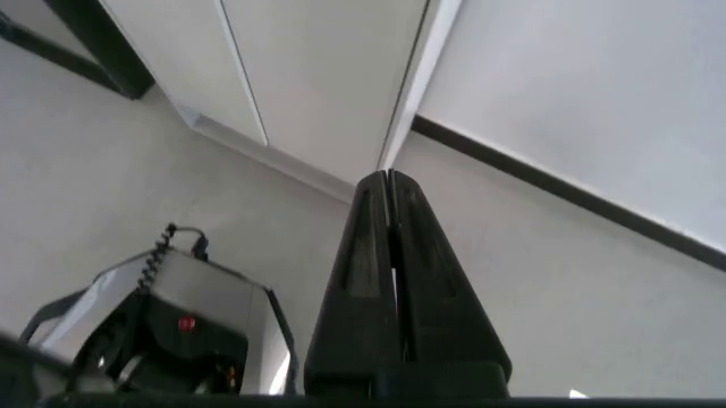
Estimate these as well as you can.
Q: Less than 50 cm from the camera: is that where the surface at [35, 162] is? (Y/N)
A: N.
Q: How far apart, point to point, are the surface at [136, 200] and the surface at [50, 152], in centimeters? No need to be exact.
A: Roughly 28 cm.
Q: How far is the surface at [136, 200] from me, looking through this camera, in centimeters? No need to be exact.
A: Roughly 101 cm.
